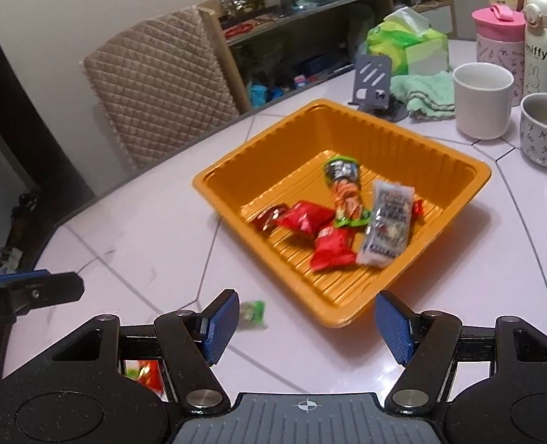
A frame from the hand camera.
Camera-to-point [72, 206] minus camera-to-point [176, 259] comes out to 177 cm.
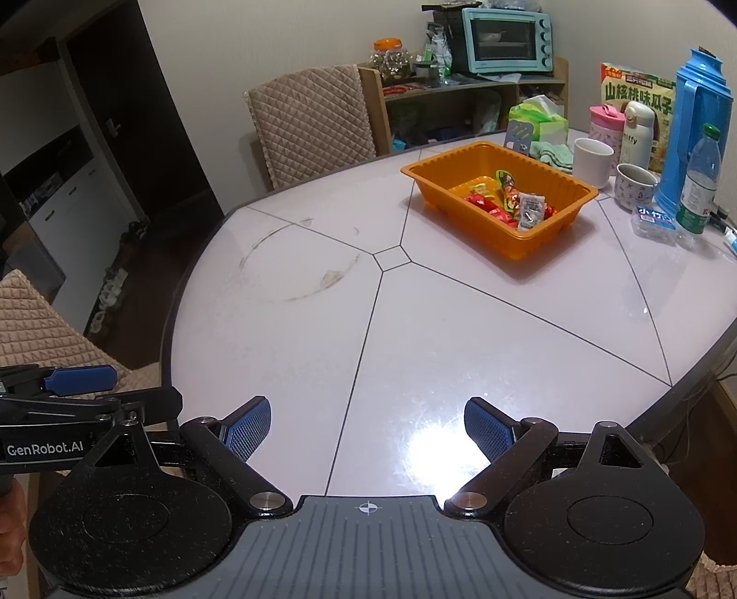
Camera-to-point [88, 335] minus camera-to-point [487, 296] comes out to 128 cm.
